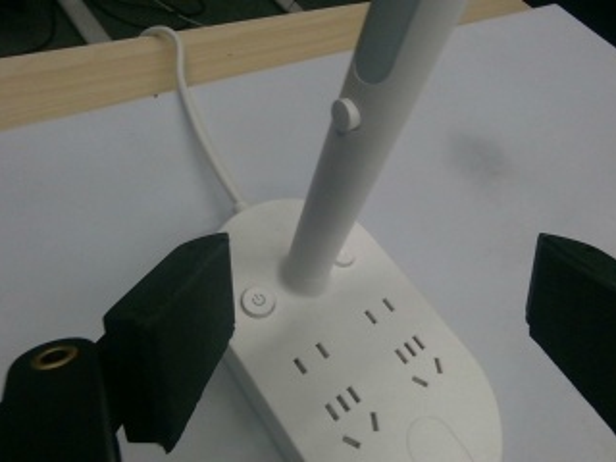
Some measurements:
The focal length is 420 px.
Camera-to-surface at [584, 185] range? around 14.0 inches
What depth would a depth sensor at the camera report for the surface at [274, 264]? around 8.5 inches
how far is the power button near [260, 301] from the surface at [493, 147] in real life around 10.5 inches
